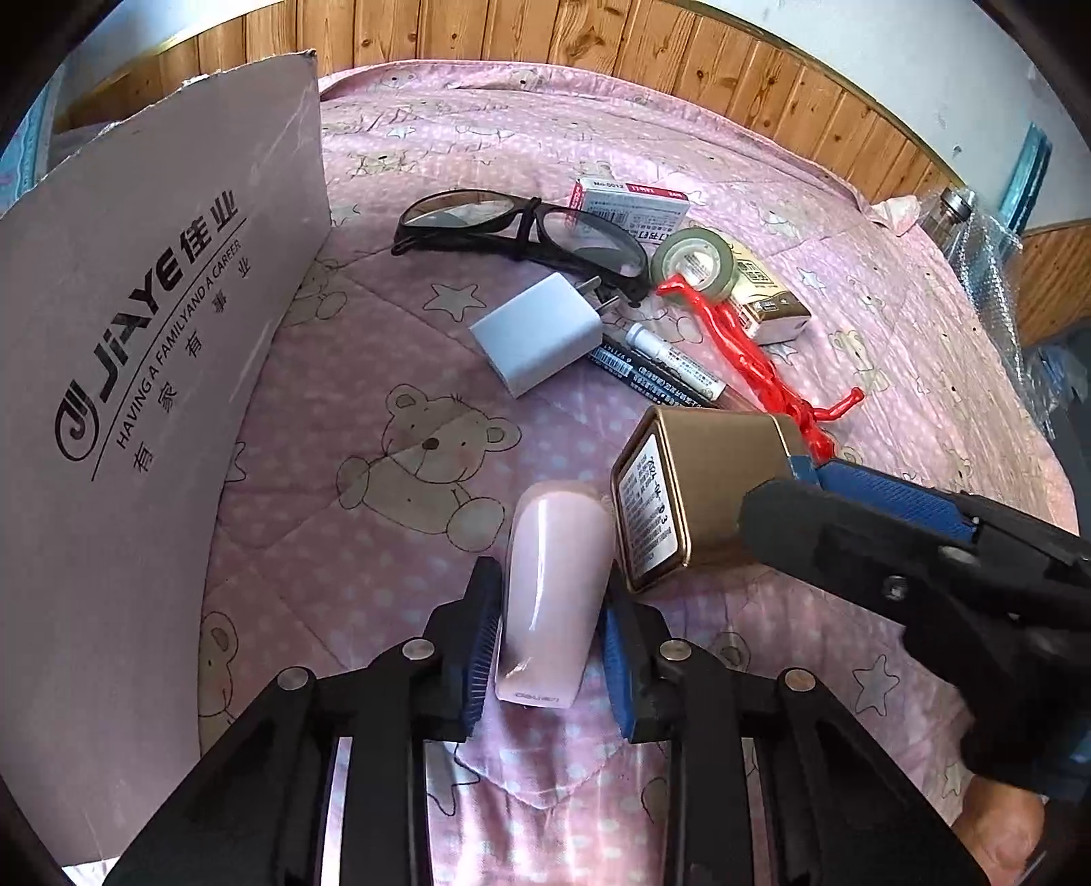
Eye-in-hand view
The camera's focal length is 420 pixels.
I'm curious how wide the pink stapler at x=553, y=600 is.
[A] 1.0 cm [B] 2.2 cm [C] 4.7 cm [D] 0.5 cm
[B] 2.2 cm
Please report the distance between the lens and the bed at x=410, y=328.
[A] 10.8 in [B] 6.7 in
[B] 6.7 in
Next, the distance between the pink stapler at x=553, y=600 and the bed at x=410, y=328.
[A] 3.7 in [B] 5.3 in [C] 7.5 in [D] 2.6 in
[B] 5.3 in
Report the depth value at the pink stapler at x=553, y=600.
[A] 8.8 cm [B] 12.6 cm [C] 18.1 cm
[A] 8.8 cm
